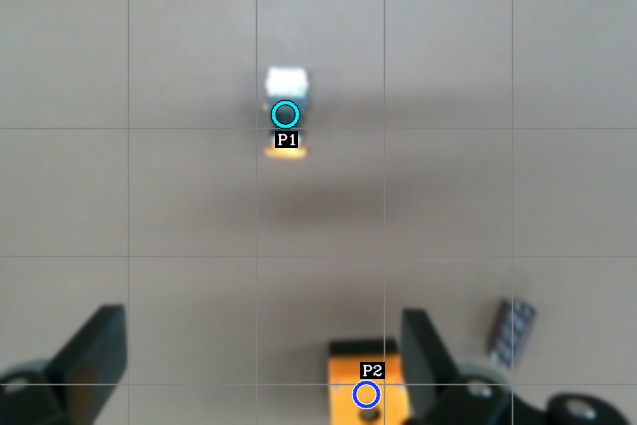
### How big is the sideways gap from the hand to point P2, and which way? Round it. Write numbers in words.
Eight centimetres right

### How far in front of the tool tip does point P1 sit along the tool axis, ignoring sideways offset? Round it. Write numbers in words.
Twenty-seven centimetres

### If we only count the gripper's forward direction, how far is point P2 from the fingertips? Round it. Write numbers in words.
Twenty-five centimetres

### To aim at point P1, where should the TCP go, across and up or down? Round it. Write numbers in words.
Zero centimetres right, then six centimetres up

